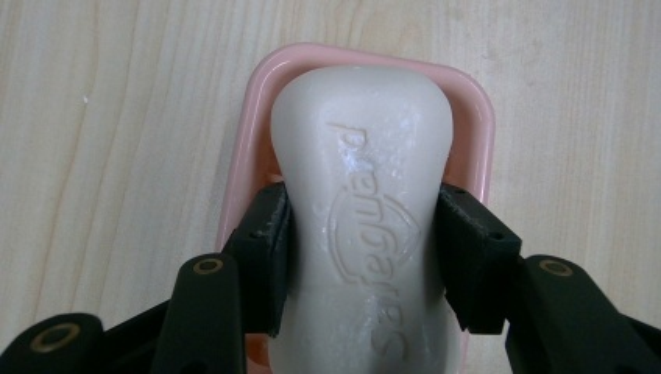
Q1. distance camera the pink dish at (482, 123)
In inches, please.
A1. ~4.4 inches

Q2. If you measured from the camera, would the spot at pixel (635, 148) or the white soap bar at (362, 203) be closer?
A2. the white soap bar at (362, 203)

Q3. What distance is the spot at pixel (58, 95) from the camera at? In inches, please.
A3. ~5.6 inches

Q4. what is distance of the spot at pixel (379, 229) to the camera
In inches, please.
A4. ~2.9 inches

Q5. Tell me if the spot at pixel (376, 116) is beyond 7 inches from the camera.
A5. no

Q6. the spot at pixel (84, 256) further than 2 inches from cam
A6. yes

